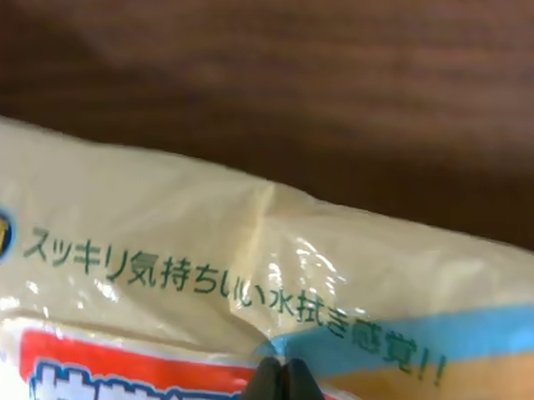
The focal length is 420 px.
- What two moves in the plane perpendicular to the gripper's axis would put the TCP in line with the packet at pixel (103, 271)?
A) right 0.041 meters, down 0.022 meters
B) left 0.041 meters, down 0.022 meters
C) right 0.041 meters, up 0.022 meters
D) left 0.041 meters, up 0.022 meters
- D
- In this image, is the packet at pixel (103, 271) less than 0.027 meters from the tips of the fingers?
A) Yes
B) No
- B
